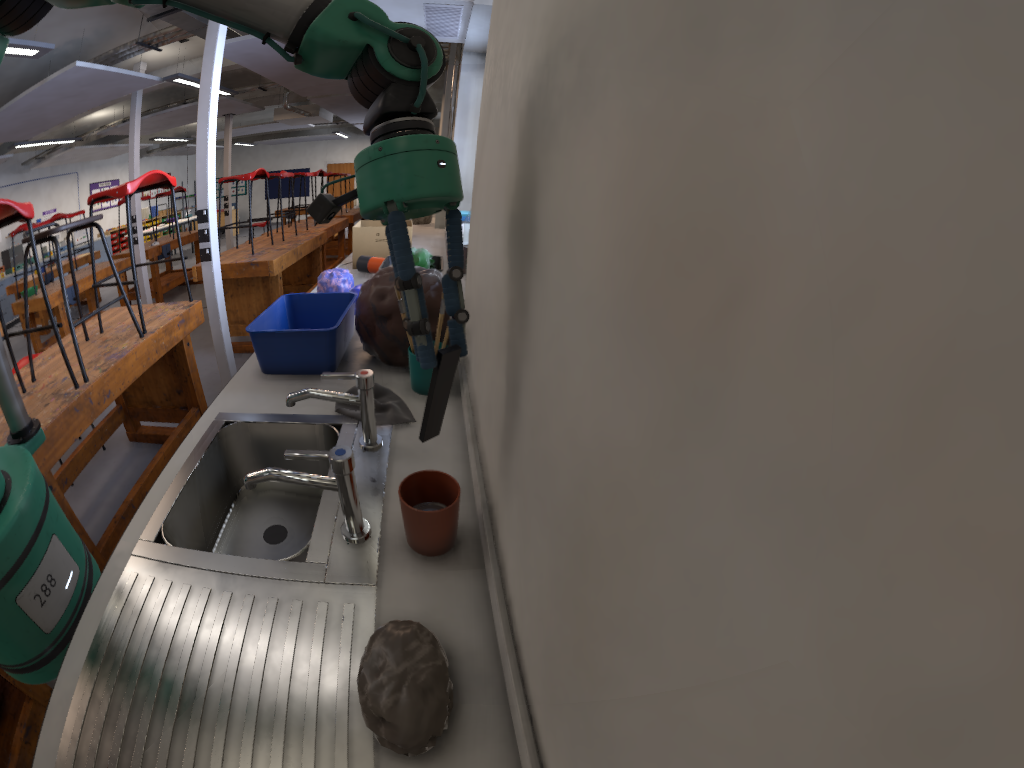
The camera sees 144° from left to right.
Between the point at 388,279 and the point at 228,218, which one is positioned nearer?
the point at 388,279

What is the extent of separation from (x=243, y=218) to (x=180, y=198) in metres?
2.429

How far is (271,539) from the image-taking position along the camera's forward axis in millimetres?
637

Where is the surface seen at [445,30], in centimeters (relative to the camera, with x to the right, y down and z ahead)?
(-42.6, -226.5, 190.5)

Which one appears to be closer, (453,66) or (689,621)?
(689,621)

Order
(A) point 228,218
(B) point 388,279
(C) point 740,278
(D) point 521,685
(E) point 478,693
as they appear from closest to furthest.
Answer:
(C) point 740,278 < (D) point 521,685 < (E) point 478,693 < (B) point 388,279 < (A) point 228,218

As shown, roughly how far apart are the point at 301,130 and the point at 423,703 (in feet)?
45.016

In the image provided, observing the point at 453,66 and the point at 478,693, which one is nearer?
the point at 478,693

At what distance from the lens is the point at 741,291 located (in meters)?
0.094

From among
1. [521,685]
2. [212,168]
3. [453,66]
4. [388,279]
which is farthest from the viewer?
[453,66]

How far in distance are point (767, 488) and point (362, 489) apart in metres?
0.617

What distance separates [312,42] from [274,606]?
60.4 centimetres

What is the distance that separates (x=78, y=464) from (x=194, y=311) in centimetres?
106.5

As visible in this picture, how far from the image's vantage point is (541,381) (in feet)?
0.953

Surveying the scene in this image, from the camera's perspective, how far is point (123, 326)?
1.318 meters

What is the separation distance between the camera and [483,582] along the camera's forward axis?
48.6cm

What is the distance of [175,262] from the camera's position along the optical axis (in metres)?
6.157

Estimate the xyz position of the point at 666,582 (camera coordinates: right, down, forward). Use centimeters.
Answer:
(5.4, 6.9, 12.3)

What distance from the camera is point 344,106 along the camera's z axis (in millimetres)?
4996

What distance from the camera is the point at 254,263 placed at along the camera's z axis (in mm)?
2481

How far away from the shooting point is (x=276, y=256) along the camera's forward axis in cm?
262.1

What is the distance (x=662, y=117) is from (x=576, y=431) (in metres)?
0.159

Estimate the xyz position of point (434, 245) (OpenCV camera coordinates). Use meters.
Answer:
(-0.526, -0.939, 2.631)
